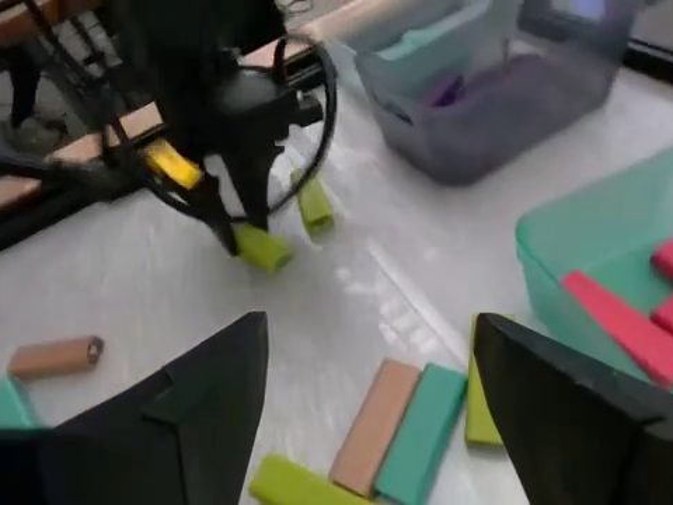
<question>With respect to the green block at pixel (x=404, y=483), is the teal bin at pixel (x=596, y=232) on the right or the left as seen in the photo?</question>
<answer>right</answer>
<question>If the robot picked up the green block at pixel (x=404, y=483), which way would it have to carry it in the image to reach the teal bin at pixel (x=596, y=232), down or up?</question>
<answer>up</answer>
